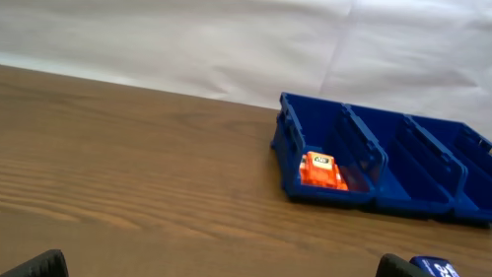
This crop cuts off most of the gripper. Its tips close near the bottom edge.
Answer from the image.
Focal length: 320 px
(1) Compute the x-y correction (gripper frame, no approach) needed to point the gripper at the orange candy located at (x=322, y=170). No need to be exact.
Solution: To center the orange candy located at (x=322, y=170) on the tool axis, the gripper moves 5 inches to the right and 5 inches down.
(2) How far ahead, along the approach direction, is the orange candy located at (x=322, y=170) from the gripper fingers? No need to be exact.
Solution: The fingertips would draw even with the orange candy located at (x=322, y=170) after a forward move of 11 inches.
